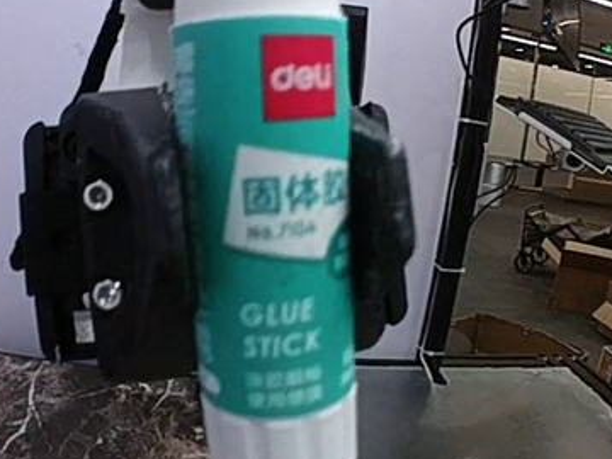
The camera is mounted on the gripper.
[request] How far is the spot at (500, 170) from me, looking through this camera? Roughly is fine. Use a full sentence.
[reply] Along the camera's viewing axis, the spot at (500, 170) is 75 cm out.
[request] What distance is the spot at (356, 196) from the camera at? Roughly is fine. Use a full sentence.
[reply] Looking through the camera, the spot at (356, 196) is about 8 cm away.
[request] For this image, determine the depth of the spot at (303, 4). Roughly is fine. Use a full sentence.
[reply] From the lens, the spot at (303, 4) is about 7 cm away.
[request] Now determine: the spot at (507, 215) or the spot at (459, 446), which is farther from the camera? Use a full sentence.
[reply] For the spot at (507, 215) versus the spot at (459, 446), the deeper object is the spot at (507, 215).
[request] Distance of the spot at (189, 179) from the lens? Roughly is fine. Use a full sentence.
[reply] The estimated depth of the spot at (189, 179) from the camera is 7 cm.
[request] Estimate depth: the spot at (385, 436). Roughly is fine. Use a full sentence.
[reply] Seen from the camera, the spot at (385, 436) lies at a depth of 64 cm.
